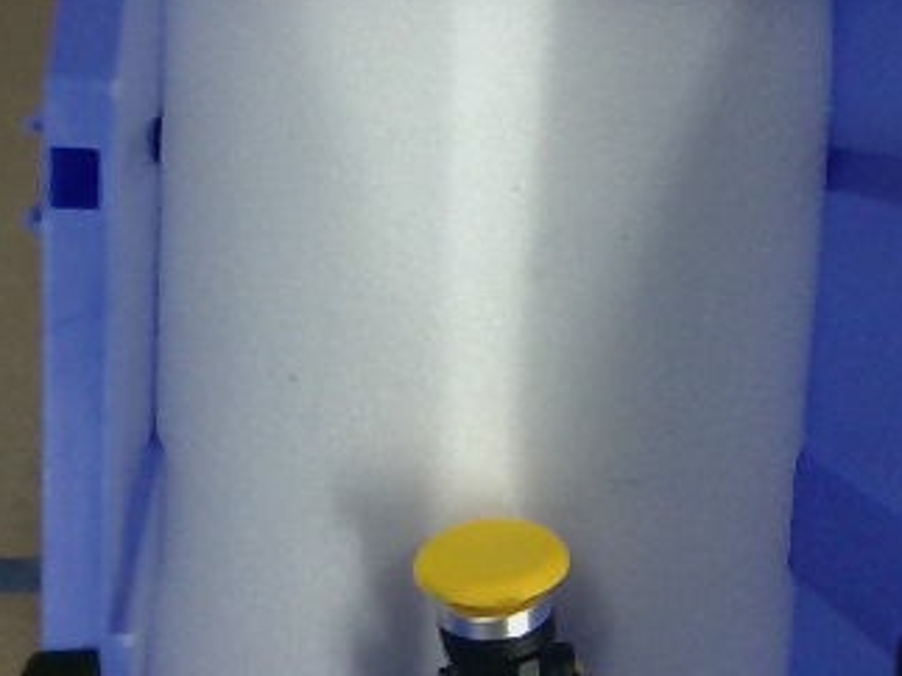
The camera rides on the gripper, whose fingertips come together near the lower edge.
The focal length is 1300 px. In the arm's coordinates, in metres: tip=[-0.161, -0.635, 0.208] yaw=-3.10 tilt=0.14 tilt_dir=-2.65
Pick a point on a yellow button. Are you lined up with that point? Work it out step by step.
Yellow button: at (492, 568)
Spot straight below the gripper: (359, 398)
Gap right in the picture: about 0.029 m
Gap up in the picture: about -0.039 m
Picture right, in the arm's axes = (cos(yaw), sin(yaw)) = (cos(-3.10), sin(-3.10)) = (-0.999, -0.042)
Picture up, in the arm's axes = (-sin(yaw), cos(yaw)) = (0.042, -0.999)
Move = gap right * picture right + gap up * picture up = 0.029 * (-0.999, -0.042) + (-0.039) * (0.042, -0.999) = (-0.031, 0.038) m
New position = tip + move = (-0.161, -0.635) + (-0.031, 0.038) = (-0.192, -0.597) m
Distance to move = sqrt((-0.031)^2 + 0.038^2) = 0.049 m
Lined up (within 0.02 m)? 0.049 >= 0.02, so no
